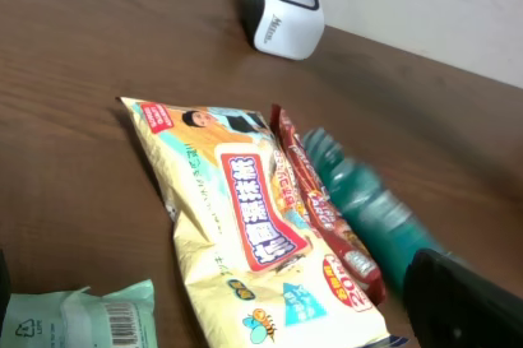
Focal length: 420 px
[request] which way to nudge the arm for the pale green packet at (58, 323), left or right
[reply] left
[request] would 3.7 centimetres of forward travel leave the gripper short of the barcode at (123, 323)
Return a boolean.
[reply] true
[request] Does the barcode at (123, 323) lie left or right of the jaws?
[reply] left
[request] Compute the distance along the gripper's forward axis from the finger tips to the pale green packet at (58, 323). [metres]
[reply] approx. 0.059 metres
